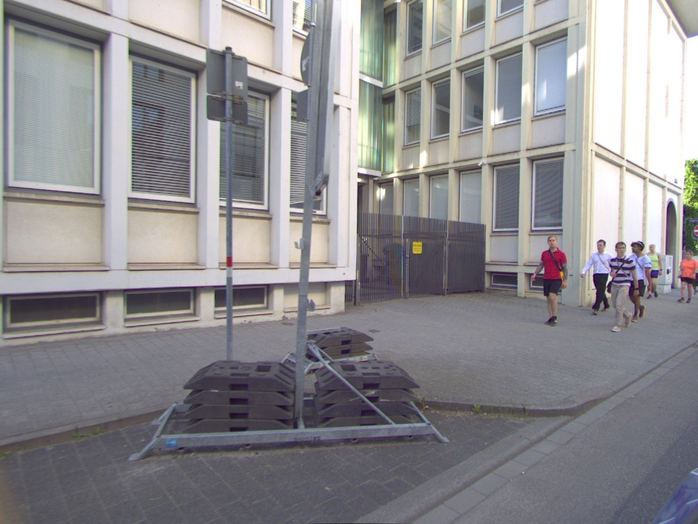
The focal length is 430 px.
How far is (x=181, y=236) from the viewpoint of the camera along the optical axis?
6.63 meters

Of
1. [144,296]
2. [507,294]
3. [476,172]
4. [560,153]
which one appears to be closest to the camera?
[144,296]

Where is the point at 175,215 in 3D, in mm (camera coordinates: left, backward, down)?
(2603, -6559, -675)

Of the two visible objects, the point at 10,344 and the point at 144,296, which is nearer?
the point at 10,344

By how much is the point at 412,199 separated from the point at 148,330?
12.0m

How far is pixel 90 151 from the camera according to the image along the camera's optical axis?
231 inches

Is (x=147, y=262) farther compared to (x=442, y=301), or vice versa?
(x=442, y=301)

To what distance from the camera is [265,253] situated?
7584 mm

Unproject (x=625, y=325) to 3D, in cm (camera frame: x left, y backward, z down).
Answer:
(-586, -908, 130)

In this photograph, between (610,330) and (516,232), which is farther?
(516,232)

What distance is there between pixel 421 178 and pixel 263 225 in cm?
938

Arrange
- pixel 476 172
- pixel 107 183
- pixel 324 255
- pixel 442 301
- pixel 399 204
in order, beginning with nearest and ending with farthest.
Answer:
pixel 107 183, pixel 324 255, pixel 442 301, pixel 476 172, pixel 399 204

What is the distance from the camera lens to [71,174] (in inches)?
226

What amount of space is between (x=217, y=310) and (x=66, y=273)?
2.21 m

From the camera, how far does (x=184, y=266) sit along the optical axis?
21.0ft

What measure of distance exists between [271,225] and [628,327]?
25.0ft

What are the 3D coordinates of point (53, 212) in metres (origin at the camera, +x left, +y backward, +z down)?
(3.75, -5.55, -0.61)

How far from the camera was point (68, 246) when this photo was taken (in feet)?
18.6

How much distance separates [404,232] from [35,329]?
7.80m

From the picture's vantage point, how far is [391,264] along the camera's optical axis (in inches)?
419

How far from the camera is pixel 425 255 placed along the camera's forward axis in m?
11.5

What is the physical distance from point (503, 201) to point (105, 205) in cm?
1440

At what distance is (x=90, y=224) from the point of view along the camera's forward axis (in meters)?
5.83
